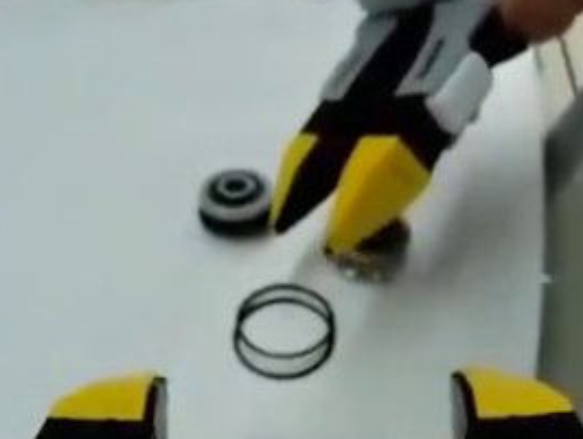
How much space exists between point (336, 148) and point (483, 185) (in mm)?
126

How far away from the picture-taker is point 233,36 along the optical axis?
1.668 feet

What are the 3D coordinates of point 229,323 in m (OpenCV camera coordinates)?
(-0.028, 0.048, 0.208)

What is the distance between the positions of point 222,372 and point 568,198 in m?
0.273

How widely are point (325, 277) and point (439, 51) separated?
0.394 feet

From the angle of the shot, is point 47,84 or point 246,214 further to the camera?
point 47,84

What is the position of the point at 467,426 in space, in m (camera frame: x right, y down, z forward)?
(0.035, 0.043, 0.084)

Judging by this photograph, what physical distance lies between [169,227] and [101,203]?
0.175ft

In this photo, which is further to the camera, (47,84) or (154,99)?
(47,84)

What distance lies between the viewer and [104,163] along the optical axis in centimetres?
30.5

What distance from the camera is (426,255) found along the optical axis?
240 millimetres

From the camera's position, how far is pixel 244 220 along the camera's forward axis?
24.2 cm

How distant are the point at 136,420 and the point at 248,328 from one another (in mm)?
120

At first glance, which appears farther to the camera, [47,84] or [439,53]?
[47,84]

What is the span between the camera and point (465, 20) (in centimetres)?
17.9

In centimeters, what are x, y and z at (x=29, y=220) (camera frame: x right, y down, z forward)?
(-16.3, 0.5, 25.8)

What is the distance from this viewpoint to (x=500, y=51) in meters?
0.186

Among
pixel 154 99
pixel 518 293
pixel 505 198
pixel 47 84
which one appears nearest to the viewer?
pixel 518 293

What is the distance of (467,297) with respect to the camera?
21.8cm

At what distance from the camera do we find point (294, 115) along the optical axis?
356 mm

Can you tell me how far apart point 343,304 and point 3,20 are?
2.578 feet

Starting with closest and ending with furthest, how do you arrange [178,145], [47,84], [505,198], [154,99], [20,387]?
[20,387] < [505,198] < [178,145] < [154,99] < [47,84]

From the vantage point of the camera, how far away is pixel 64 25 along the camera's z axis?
1.935ft
